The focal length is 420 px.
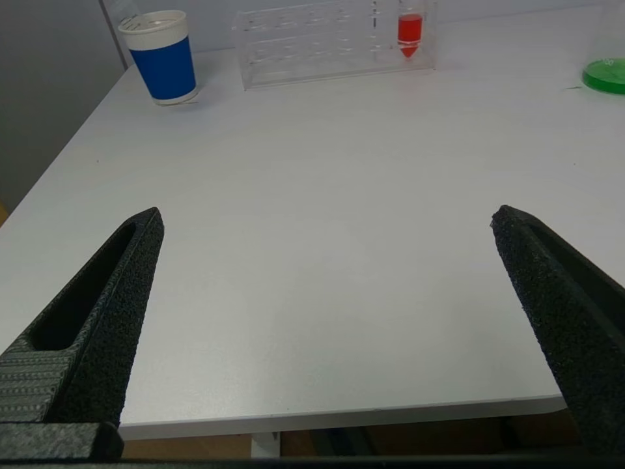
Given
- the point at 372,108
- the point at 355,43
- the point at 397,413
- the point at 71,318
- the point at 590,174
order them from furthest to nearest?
the point at 355,43, the point at 372,108, the point at 590,174, the point at 397,413, the point at 71,318

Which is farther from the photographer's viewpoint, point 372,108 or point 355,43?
point 355,43

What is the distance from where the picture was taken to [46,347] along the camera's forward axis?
0.250 ft

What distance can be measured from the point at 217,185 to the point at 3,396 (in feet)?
1.056

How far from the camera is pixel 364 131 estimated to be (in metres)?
0.423

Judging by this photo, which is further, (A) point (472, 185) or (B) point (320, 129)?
(B) point (320, 129)

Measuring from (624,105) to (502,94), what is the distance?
0.110 metres

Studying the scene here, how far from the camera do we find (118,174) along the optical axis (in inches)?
16.15

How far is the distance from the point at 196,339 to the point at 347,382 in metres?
0.096

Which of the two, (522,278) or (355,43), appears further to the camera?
(355,43)

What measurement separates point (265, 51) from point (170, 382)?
1.564ft

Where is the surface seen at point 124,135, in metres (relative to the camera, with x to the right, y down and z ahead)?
(-0.217, -0.114, 0.474)

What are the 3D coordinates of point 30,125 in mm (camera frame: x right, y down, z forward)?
(-575, -222, 828)

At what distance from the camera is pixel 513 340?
235 mm

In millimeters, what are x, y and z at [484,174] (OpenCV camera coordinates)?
(141, -50, 349)

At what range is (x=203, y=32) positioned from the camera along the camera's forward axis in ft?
2.170

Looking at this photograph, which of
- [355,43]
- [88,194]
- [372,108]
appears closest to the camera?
[88,194]

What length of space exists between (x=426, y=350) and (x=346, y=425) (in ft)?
0.195

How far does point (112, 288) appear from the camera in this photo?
0.088m

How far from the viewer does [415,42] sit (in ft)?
1.661

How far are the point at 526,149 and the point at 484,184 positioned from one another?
0.223 ft

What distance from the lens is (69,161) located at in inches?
17.39

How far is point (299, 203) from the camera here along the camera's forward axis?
1.134 ft
